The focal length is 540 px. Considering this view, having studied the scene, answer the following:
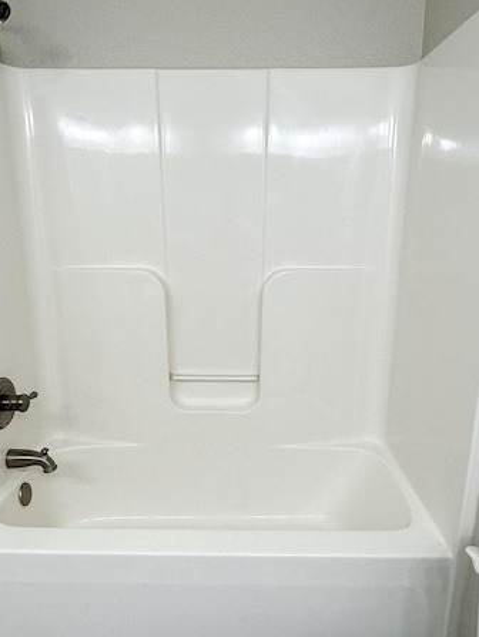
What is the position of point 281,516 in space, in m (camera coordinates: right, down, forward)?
(0.16, 0.78, 2.07)

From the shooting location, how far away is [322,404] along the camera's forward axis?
82.6 inches

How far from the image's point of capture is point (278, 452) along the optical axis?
6.89 feet

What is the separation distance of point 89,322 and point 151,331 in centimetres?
24

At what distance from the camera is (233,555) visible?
1356mm

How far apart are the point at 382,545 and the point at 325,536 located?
15 centimetres

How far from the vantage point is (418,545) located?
140 cm

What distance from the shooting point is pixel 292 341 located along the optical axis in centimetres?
204

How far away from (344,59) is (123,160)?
83cm

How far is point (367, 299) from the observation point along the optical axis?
6.64ft

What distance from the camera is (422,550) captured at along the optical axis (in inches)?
54.5

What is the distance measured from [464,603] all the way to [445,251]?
0.94 meters

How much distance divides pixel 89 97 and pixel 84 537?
1434mm

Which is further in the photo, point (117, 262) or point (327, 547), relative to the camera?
point (117, 262)

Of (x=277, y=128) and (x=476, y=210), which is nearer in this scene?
(x=476, y=210)

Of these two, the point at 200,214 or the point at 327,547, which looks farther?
the point at 200,214

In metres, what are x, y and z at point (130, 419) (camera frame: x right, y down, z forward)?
(-0.43, 0.40, 2.09)

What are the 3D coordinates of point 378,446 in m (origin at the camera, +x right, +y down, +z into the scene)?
(0.53, 0.50, 2.06)

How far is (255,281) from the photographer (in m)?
2.02

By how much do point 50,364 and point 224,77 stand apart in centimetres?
122

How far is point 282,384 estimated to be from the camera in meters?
2.08
